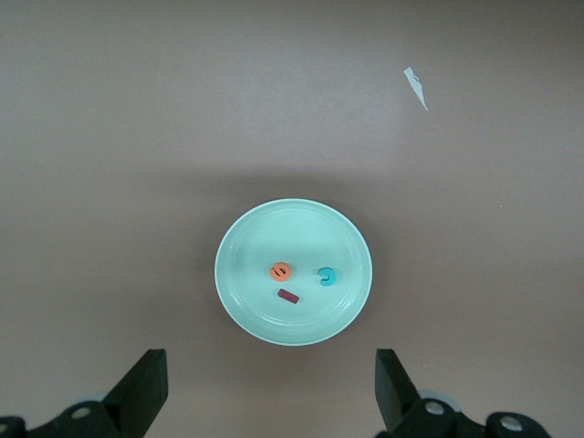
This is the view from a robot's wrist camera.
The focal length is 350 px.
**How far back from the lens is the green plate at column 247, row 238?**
45.4 centimetres

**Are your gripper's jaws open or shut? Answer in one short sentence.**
The jaws are open, with a wide gap between them.

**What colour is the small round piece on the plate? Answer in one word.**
Orange

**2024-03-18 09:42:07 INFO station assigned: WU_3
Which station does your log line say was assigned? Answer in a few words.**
WU_3

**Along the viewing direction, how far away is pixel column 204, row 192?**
44.8 centimetres

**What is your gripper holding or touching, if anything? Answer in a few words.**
Nothing at all.

